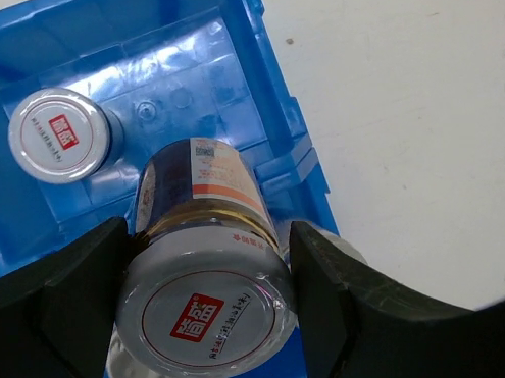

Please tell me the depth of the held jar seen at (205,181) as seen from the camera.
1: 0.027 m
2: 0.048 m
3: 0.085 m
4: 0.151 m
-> 4
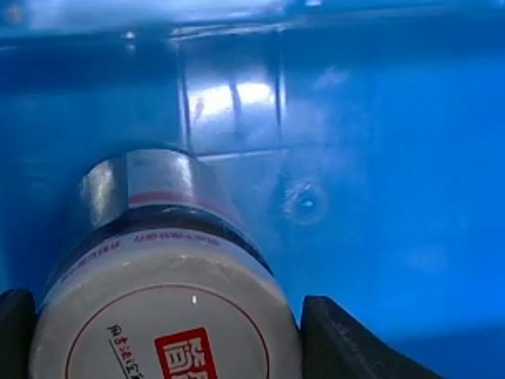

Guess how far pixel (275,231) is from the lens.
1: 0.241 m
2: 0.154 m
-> 1
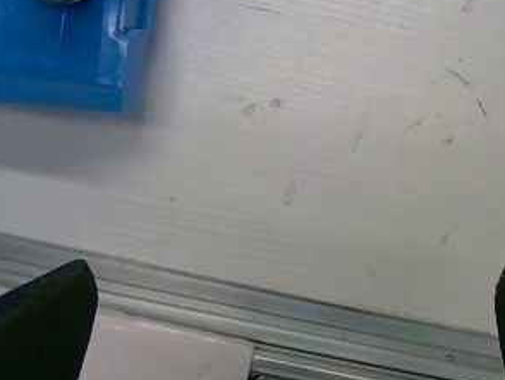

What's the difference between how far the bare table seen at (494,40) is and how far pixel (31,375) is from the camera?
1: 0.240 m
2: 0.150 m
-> 1
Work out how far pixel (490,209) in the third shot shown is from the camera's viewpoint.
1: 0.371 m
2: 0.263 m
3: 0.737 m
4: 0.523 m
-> 1
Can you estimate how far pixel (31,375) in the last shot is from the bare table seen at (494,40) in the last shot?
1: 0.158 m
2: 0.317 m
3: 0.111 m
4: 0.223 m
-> 2
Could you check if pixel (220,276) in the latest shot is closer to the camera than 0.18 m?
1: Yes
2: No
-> 2
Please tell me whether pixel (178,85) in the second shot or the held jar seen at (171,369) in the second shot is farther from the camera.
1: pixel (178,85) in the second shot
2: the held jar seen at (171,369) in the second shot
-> 1
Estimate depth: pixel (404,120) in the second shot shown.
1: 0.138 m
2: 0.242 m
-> 2
